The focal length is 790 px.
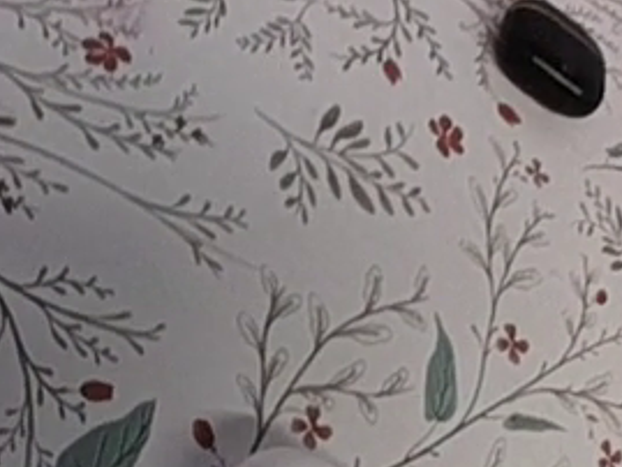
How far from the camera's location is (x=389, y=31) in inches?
11.62

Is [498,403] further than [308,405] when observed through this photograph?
Yes

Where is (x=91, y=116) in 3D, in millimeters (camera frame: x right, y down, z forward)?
(-63, -34, 221)

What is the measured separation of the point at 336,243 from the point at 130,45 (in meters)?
0.090

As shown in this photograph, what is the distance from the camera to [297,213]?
0.244 meters

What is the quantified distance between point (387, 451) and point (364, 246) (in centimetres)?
6.6

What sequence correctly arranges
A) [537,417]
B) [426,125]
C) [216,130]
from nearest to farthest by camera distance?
1. [216,130]
2. [537,417]
3. [426,125]

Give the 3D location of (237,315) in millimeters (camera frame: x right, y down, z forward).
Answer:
(-21, 23, 222)

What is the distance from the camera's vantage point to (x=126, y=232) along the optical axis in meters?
0.214

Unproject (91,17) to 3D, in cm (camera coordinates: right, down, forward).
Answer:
(-6.8, -6.8, 23.4)

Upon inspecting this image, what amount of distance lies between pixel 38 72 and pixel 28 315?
0.073m

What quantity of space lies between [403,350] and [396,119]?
8.4cm

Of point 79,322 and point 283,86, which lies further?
point 283,86

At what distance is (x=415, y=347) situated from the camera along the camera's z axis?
9.77 inches

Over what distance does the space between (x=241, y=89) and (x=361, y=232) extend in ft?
0.198

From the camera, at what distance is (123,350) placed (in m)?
0.202

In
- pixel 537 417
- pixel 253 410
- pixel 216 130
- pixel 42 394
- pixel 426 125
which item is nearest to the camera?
pixel 42 394

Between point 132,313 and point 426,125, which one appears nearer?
point 132,313

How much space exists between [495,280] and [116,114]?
0.467ft

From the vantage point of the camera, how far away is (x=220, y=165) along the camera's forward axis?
0.237 meters

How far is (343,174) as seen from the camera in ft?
0.848

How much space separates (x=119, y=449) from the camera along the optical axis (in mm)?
192

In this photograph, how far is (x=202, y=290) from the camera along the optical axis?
220 mm
